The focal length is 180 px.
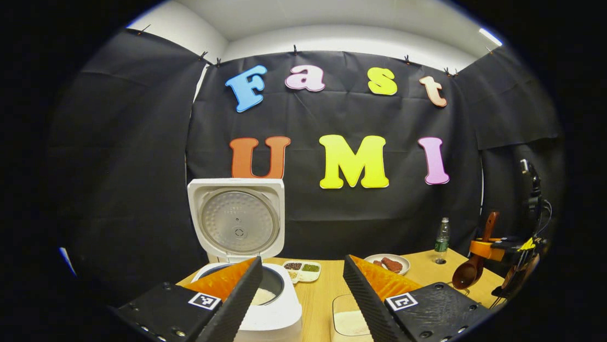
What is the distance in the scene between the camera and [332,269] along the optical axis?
566 millimetres

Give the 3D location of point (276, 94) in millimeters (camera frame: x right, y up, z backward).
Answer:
(-146, 470, -860)

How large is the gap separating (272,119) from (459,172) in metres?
1.055

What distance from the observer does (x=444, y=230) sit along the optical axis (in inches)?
17.91

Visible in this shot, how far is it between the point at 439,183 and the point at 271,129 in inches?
36.50

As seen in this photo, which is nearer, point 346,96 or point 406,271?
point 406,271

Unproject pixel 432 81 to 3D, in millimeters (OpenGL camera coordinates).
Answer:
(828, 695, -764)

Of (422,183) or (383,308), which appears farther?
(422,183)

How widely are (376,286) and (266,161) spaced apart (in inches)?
30.92

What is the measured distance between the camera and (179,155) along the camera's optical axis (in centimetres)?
72.6

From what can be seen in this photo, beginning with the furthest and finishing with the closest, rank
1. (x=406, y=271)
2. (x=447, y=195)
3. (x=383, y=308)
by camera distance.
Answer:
(x=447, y=195) → (x=406, y=271) → (x=383, y=308)

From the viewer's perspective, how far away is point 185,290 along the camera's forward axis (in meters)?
0.057

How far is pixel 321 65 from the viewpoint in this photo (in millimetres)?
863

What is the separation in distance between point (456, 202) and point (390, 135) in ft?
1.800

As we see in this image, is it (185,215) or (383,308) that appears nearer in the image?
(383,308)

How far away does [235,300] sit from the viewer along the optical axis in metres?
0.068

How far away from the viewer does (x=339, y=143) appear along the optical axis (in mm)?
810

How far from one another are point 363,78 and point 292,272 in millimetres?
1133

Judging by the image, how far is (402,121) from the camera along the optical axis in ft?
2.586

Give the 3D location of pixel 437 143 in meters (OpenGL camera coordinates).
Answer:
(0.718, 0.186, -0.733)

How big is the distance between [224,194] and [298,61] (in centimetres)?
97.3

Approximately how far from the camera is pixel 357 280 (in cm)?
9.6

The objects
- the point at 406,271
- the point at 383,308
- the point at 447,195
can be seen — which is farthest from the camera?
the point at 447,195
